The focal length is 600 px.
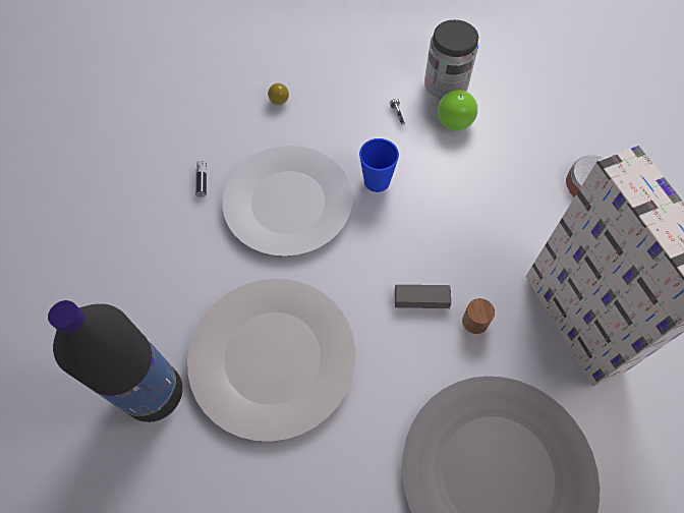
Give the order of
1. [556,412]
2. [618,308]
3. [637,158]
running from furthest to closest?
[556,412] > [618,308] > [637,158]

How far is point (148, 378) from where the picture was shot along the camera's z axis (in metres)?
0.741

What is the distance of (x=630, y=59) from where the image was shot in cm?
117.0

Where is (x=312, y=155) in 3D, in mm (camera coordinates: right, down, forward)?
(-51, -179, 1055)

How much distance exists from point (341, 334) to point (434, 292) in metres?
0.158

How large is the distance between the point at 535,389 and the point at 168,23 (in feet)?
3.266

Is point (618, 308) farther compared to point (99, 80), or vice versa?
point (99, 80)

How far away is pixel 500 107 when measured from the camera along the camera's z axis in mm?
1118

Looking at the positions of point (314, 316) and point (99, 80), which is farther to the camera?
point (99, 80)

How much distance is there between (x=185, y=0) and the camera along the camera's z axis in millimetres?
1259

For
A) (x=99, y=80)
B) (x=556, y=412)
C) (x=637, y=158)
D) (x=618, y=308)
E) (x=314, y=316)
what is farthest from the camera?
(x=99, y=80)

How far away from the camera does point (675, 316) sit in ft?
2.123

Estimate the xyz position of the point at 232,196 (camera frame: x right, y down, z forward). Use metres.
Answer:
(-0.187, -0.102, 1.018)

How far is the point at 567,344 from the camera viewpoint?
35.59 inches

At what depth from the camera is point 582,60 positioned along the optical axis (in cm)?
117.0

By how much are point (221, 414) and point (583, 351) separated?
53.0cm

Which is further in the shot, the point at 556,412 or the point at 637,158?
the point at 556,412

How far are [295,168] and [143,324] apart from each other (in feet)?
1.207

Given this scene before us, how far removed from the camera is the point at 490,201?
40.34 inches

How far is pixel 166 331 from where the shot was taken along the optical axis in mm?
922

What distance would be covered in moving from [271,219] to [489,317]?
15.39 inches

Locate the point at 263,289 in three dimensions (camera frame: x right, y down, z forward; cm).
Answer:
(-12.4, 5.2, 93.9)

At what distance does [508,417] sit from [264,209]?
0.512 meters
